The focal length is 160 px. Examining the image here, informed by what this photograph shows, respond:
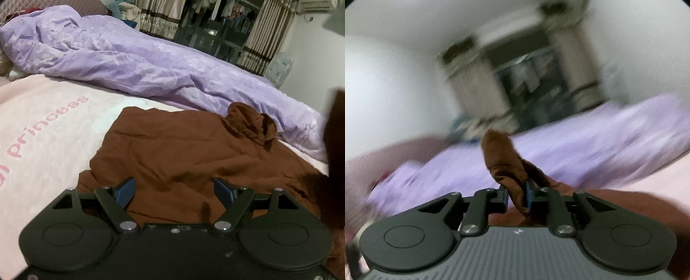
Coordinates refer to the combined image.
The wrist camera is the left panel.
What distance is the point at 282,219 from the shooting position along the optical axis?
54 mm

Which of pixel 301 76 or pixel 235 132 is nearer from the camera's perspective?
pixel 235 132

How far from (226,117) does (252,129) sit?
0.067 metres

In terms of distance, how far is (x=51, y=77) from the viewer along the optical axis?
32.1 cm

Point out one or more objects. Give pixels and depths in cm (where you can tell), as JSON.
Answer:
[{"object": "brown shirt", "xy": [177, 155]}, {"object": "pink bed sheet", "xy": [43, 129], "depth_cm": 19.9}, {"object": "lilac duvet", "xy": [151, 64]}, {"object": "dark brown strip", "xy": [336, 150]}]

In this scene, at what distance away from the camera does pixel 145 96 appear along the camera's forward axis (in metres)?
0.370

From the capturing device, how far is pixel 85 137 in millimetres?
224

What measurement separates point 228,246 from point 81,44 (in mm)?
652

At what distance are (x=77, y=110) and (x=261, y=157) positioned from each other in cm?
37.2

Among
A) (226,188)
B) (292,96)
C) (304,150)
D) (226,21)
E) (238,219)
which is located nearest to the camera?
(238,219)

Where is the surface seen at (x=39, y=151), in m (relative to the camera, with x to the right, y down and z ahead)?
(-0.199, 0.019, 0.168)

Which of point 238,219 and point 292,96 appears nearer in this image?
point 238,219

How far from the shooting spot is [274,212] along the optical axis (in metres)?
0.060

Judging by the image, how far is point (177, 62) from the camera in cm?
53.9

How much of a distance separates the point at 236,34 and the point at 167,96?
3.151 metres

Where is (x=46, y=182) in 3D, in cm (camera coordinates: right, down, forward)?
(-16.0, 5.3, 14.4)

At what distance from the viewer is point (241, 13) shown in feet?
6.857

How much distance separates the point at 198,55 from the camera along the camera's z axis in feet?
2.155
